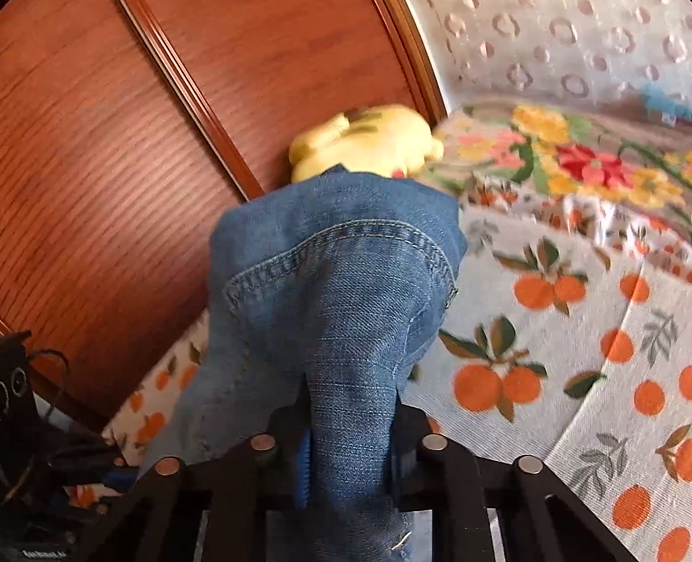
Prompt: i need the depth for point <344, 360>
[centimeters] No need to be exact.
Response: 9 centimeters

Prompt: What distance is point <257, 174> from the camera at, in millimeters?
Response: 633 millimeters

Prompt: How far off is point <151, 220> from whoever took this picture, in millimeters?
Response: 510 millimeters

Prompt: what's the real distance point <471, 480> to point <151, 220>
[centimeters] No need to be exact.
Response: 63 centimeters

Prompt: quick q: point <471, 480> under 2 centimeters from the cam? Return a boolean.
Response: false

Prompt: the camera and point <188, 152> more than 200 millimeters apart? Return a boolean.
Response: true

